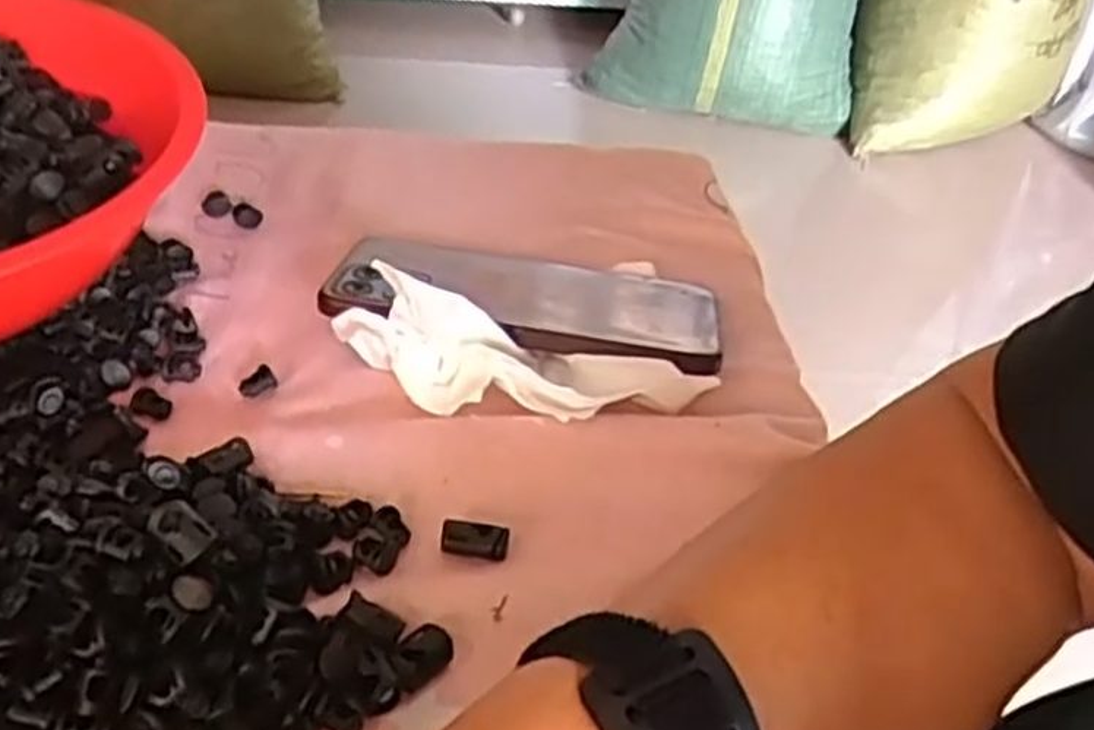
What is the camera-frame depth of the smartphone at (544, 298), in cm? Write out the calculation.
Opposite edges: (331, 273), (721, 333)
Physical size across the view ≈ 16.6 cm
Size in pixels = √((721 − 331)² + (333 − 273)²) = 395 px
Focal length ≈ 1020 px
Depth = focal length × physical size / size in pixels = 1020 × 16.6 / 395 = 42.9 cm
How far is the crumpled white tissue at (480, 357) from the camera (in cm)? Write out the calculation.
Opposite edges: (372, 264), (717, 384)
Physical size across the view ≈ 13.6 cm
Size in pixels = √((717 − 372)² + (384 − 264)²) = 365 px
Depth = focal length × physical size / size in pixels = 1020 × 13.6 / 365 = 38.0 cm
